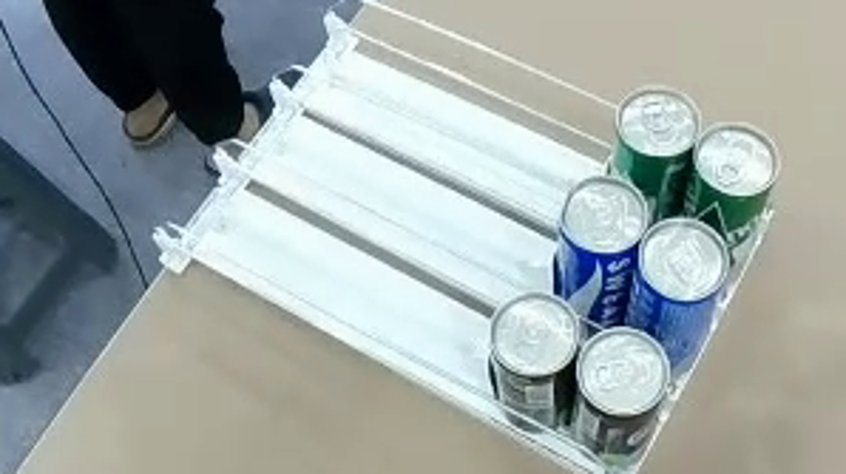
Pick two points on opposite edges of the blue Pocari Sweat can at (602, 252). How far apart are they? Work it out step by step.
Real span ≈ 4.4 cm
Opposite edges: (560, 242), (634, 260)
Span in the image = sqrt((634 - 560)^2 + (260 - 242)^2) = 76 px
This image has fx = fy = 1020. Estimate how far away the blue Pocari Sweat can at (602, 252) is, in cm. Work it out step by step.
Depth = focal length * real span / span in the image = 1020 * 4.4 / 76 = 59.1 cm
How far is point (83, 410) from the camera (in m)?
0.729
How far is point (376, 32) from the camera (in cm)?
82.6
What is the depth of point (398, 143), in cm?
77.4
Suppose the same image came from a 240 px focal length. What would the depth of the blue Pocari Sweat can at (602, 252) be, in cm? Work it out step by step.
Depth = focal length * real span / span in the image = 240 * 4.4 / 76 = 13.9 cm
